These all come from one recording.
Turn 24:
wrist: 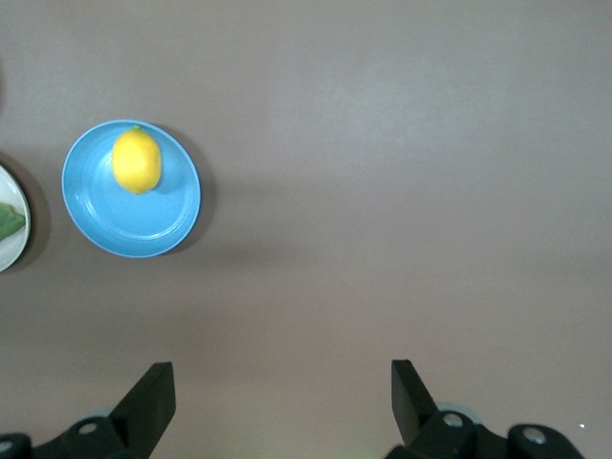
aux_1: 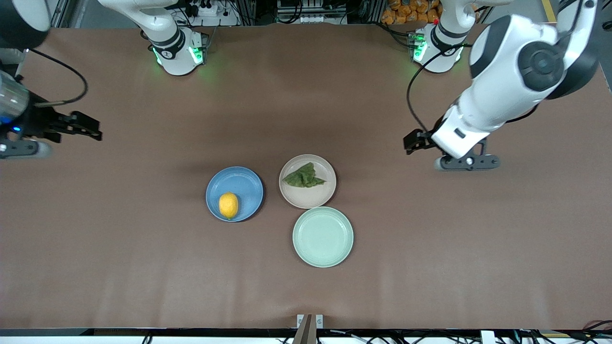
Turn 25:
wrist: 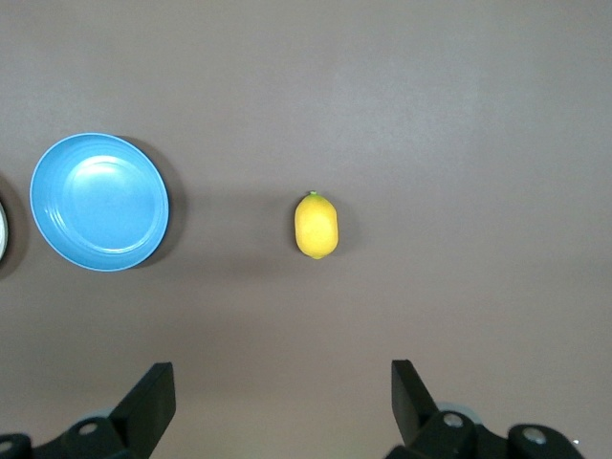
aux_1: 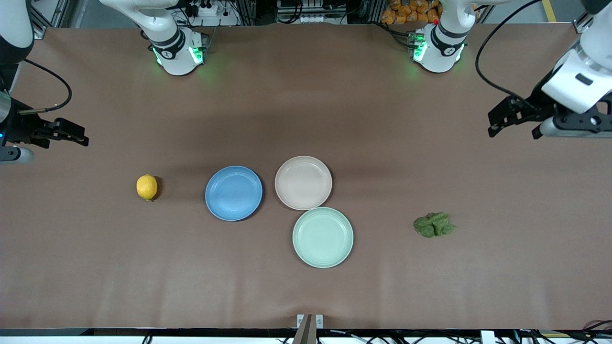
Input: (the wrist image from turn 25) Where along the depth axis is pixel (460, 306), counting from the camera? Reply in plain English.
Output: I'd estimate 56.3 cm.
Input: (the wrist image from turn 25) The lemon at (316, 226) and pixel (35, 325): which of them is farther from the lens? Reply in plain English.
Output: Pixel (35, 325), by depth.
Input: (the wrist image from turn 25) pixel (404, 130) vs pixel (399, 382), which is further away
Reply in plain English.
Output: Pixel (404, 130), by depth.
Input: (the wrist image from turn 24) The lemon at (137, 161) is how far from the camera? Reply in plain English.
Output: Approximately 48.6 cm.
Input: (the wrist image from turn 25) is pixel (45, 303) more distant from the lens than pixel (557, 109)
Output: Yes
